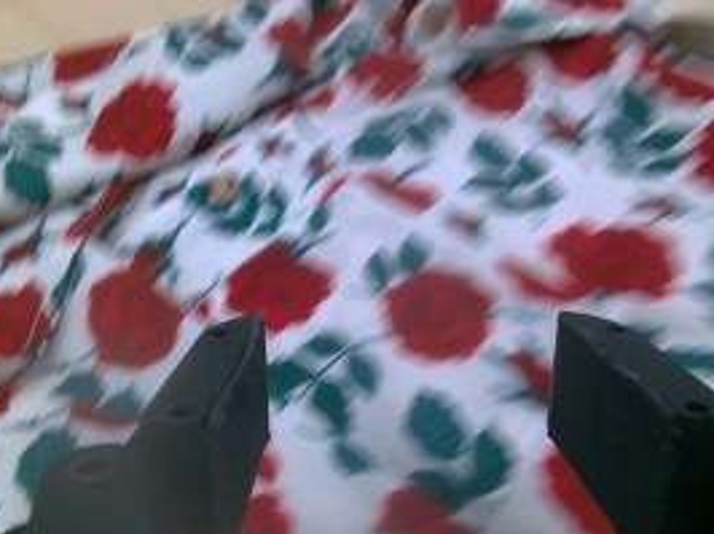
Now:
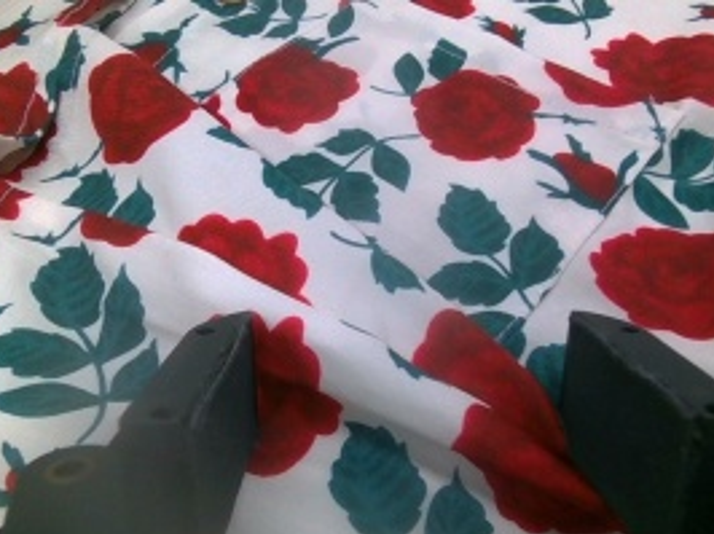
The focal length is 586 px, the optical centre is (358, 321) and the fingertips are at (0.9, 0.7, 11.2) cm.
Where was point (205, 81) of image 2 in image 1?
[196, 285]
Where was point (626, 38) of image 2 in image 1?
[571, 229]
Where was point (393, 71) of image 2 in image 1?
[367, 267]
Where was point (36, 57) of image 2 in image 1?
[43, 274]
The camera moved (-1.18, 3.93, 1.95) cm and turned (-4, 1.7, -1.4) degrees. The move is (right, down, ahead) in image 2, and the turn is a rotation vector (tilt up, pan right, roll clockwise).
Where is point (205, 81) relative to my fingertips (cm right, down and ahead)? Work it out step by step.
Same point in image 1: (196, 285)
Lens distortion: small
Without the rotation = (196, 285) rotated by (4, -1.7, 1.4) degrees = (177, 239)
Shift in y = 239 − 81 = 158 px
Pixels from centre = 239 − 321 = -82 px
Depth = (focal length × move down − pixels from centre × move ahead) / shift = (586 × 3.93 − (-82) × 1.95) / 158 = (2302.98 − (-159.9)) / 158 = 2462.88 / 158 = 15.6 cm
Right of the camera = (x − centre x) × depth / focal length = (205 − 358) × 15.6 / 586 = -4.1 cm
Down from the camera = (y − centre y) × depth / focal length = (81 − 321) × 15.6 / 586 = -6.4 cm
Offset = (right, down, depth) − fingertips = (-4.1, -6.4, 15.6) − (0.9, 0.7, 11.2) = (-5.0, -7.1, 4.4) cm
Would closing now pinch that exact spot? no
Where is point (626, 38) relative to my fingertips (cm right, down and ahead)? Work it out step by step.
Same point in image 1: (571, 229)
Lens distortion: small
Without the rotation = (571, 229) rotated by (4, -1.7, 1.4) degrees = (557, 193)
Shift in y = 193 − 38 = 155 px
Pixels from centre = 193 − 321 = -128 px
Depth = (focal length × move down − pixels from centre × move ahead) / shift = (586 × 3.93 − (-128) × 1.95) / 155 = (2302.98 − (-249.6)) / 155 = 2552.58 / 155 = 16.5 cm
Right of the camera = (x − centre x) × depth / focal length = (626 − 358) × 16.5 / 586 = 7.5 cm
Down from the camera = (y − centre y) × depth / focal length = (38 − 321) × 16.5 / 586 = -8.0 cm
Offset = (right, down, depth) − fingertips = (7.5, -8.0, 16.5) − (0.9, 0.7, 11.2) = (6.6, -8.7, 5.3) cm
Would closing now pinch that exact spot? no
